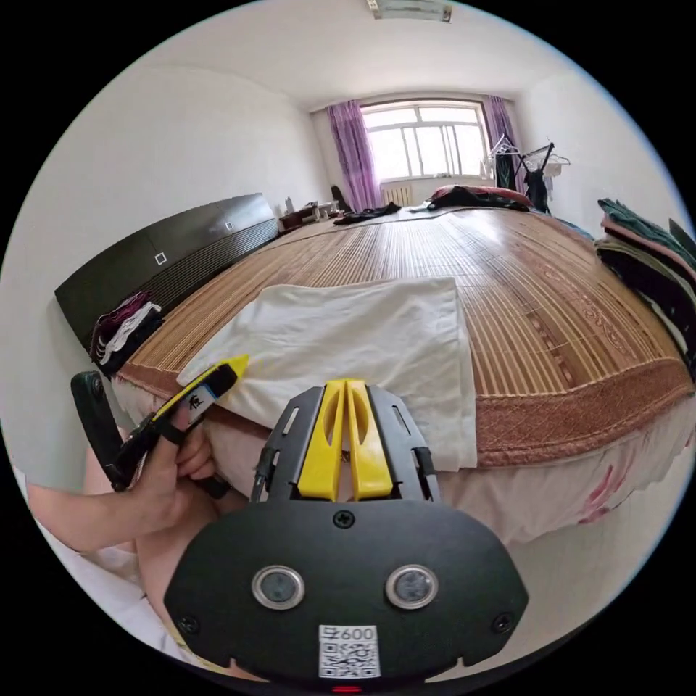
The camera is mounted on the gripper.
**At what distance from the camera does the surface at (380, 333) appear?**
29.1 centimeters or so.

**Of the two, the surface at (441, 397) and the surface at (228, 263), which one is farther back?**
The surface at (228, 263).

**Pick the farther one: the surface at (392, 178) or the surface at (246, 282).**
I think the surface at (392, 178).

**Which object, the surface at (294, 259) or the surface at (263, 373), has more distance to the camera?**
Farther: the surface at (294, 259)

